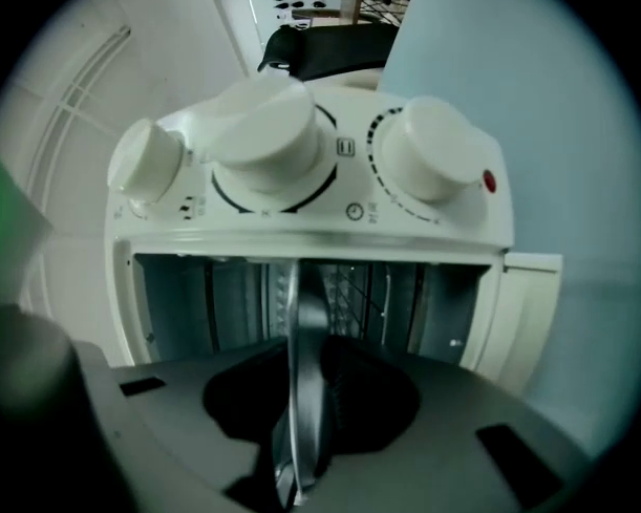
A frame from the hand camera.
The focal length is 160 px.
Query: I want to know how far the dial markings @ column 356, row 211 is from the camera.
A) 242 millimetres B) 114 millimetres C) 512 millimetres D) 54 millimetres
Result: D
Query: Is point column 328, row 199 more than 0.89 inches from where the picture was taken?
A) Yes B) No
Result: A
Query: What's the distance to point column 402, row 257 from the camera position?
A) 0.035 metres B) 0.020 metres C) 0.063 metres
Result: C
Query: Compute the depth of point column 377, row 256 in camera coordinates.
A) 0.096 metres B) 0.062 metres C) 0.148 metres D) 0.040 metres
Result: B
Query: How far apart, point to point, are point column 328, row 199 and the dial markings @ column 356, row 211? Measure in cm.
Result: 1.0 centimetres
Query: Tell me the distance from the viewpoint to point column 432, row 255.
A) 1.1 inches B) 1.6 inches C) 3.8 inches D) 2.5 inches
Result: D
